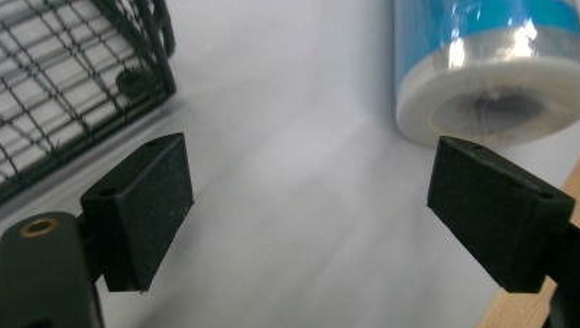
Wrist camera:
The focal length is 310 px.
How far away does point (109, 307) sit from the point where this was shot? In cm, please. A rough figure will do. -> approximately 10 cm
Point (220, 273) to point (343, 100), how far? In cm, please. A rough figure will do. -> approximately 9 cm
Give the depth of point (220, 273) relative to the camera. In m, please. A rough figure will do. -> approximately 0.11 m
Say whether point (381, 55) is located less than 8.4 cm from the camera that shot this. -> nope
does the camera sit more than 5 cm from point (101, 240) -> yep
